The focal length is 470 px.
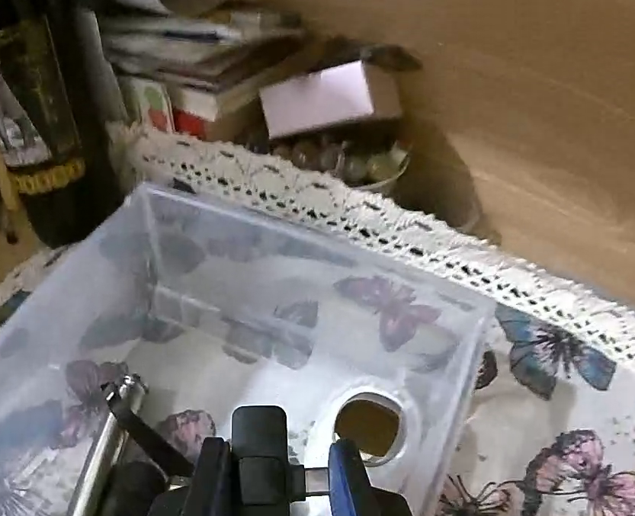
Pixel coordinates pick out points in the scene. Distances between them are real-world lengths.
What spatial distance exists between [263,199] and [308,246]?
110 millimetres

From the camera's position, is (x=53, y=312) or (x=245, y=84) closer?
(x=53, y=312)

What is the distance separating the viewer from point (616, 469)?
0.630ft

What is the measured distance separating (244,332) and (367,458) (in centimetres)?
10.5

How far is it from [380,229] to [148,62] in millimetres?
174

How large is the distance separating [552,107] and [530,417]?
0.197m

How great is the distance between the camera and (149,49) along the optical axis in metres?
0.251

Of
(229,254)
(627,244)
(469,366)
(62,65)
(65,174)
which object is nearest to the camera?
(469,366)

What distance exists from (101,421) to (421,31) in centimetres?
30.5

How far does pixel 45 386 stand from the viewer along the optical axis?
0.174 meters

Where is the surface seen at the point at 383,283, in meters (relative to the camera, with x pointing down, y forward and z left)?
(0.009, 0.180, -0.025)

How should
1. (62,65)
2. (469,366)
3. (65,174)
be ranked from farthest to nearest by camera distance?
(65,174) → (62,65) → (469,366)

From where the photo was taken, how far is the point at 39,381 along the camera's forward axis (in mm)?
168

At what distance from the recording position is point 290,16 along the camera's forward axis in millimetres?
315

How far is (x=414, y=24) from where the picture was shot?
0.952ft

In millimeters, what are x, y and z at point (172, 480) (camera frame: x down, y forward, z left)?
(88, 167, 58)

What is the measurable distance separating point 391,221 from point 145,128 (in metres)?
0.172

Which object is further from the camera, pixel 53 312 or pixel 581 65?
pixel 581 65

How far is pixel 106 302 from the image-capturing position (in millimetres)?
203

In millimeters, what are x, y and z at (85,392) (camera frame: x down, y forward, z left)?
(64, 207, 115)

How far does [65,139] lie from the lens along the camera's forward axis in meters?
0.258

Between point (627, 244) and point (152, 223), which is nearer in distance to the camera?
point (152, 223)

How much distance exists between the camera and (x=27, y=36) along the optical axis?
0.686 feet
